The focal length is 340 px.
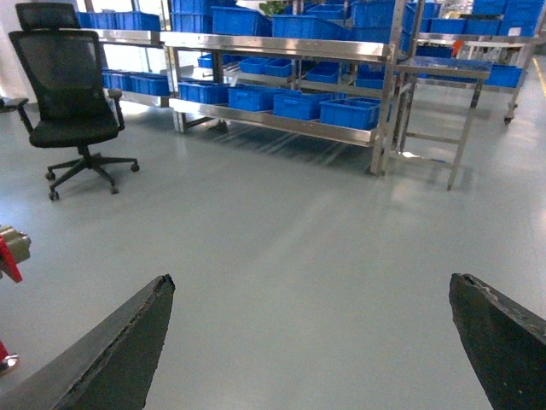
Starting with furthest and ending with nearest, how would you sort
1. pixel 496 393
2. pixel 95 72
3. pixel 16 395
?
pixel 95 72 > pixel 496 393 > pixel 16 395

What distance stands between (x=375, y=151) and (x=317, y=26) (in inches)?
36.57

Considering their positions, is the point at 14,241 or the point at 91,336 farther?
the point at 14,241

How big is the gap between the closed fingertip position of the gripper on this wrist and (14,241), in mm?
644

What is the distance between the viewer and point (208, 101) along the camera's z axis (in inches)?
112.53

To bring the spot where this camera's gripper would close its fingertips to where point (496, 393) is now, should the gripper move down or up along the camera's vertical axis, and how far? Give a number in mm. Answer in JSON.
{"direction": "down", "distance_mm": 21}

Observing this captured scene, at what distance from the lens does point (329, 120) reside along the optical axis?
240.6 centimetres

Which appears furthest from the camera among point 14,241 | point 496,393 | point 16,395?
point 14,241

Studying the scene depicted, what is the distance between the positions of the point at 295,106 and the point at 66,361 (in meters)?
2.602

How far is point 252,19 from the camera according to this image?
236.2 cm

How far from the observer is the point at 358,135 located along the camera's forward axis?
92.08 inches

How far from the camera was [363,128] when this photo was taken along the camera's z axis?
2321mm

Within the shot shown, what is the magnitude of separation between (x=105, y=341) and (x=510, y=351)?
89 millimetres

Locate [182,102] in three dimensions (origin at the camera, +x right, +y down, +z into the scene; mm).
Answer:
(-834, -960, 2979)

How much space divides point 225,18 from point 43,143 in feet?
4.775

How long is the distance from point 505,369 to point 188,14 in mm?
3027

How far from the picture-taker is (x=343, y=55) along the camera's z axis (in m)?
2.139

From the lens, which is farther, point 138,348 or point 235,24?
point 235,24

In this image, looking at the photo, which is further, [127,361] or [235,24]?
[235,24]

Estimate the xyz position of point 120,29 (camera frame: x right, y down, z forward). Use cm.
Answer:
(-138.8, -160.8, 299.7)

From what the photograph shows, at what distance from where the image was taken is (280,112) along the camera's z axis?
259.7 centimetres

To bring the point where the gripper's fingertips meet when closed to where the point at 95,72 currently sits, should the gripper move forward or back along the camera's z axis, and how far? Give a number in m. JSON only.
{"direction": "forward", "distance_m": 2.185}

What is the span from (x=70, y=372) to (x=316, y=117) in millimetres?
2664

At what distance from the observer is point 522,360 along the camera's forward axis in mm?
75

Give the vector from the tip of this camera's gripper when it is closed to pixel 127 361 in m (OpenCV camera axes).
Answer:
(-0.041, 0.009, -0.028)

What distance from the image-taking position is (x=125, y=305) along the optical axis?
8.1 centimetres

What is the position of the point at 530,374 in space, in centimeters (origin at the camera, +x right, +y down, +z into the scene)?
(5.3, 3.4, 7.3)
